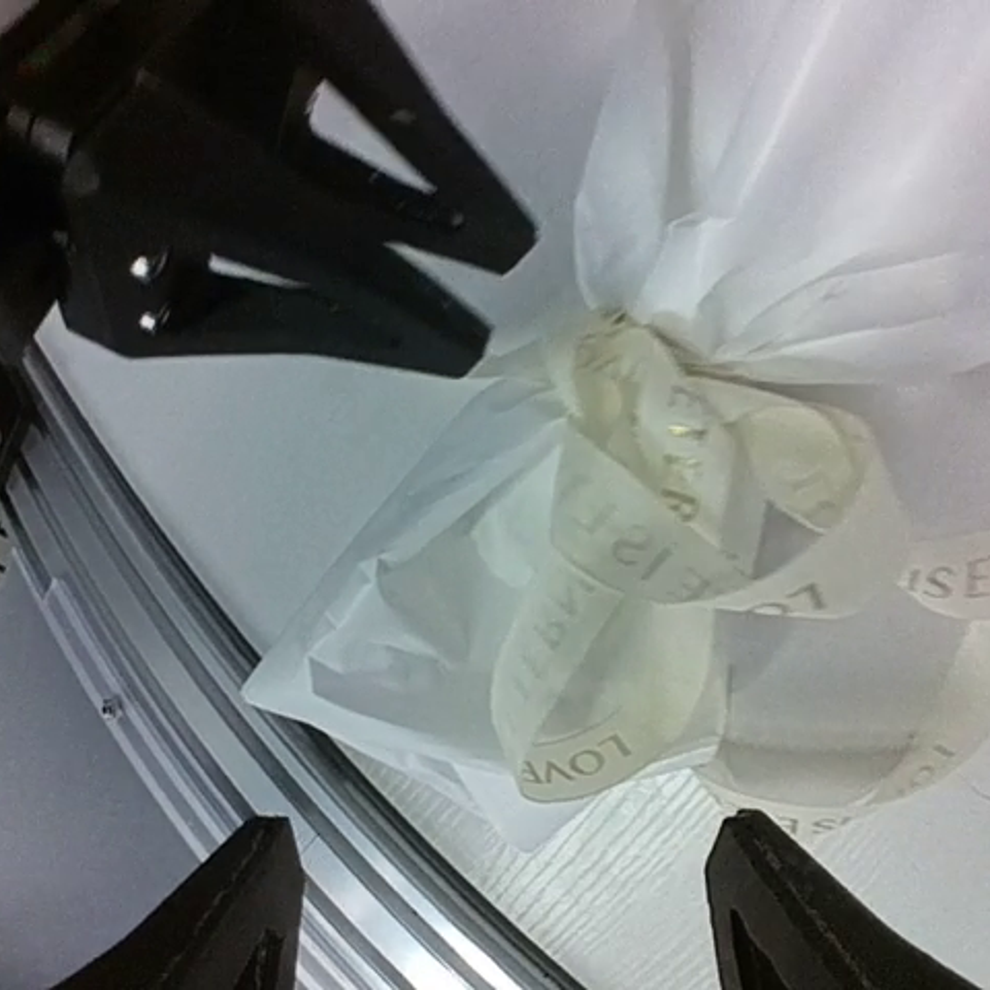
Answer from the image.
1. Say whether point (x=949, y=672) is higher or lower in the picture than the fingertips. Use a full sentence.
In the picture, point (x=949, y=672) appears higher than the fingertips.
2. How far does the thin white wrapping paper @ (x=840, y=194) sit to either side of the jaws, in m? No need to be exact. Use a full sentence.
Taken left-right from the claw, the thin white wrapping paper @ (x=840, y=194) is located 0.08 m to the right.
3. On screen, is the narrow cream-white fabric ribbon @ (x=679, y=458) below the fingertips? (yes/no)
No.
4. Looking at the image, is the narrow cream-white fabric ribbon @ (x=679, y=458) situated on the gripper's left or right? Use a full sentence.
The lateral correction needed for the narrow cream-white fabric ribbon @ (x=679, y=458) is to the right.
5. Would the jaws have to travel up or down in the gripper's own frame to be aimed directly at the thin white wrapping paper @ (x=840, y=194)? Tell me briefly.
Move the gripper up.
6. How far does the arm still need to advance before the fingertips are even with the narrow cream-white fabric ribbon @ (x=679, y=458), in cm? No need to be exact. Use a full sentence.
In the gripper's forward direction, the gap from the tips to the narrow cream-white fabric ribbon @ (x=679, y=458) measures 8 cm.
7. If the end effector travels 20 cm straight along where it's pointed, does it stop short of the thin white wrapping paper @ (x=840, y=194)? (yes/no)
No.
